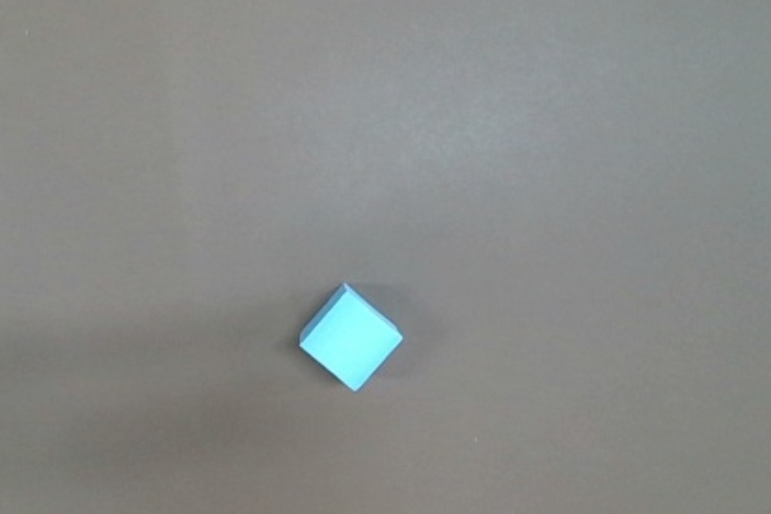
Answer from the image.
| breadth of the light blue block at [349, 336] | 66 millimeters |
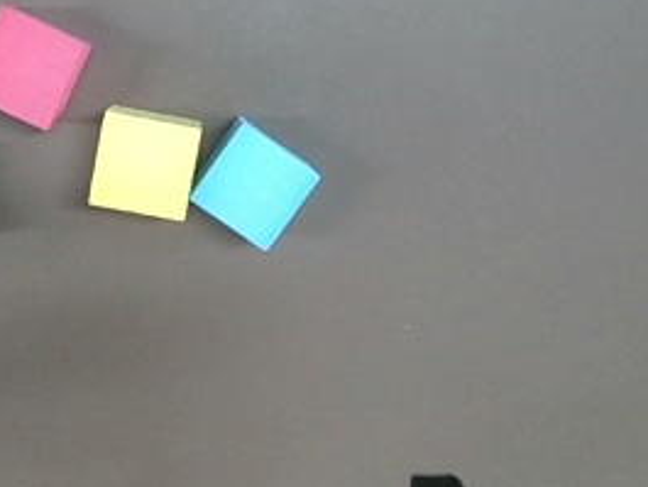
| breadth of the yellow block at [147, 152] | 62 millimeters |
